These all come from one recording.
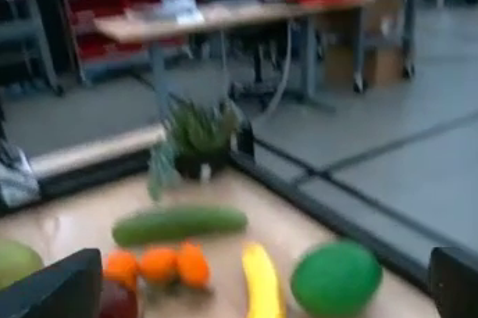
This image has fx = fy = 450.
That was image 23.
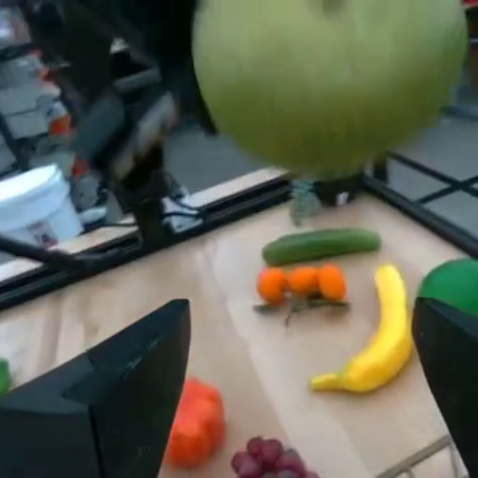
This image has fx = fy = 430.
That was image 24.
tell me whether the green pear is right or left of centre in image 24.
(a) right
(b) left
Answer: (a)
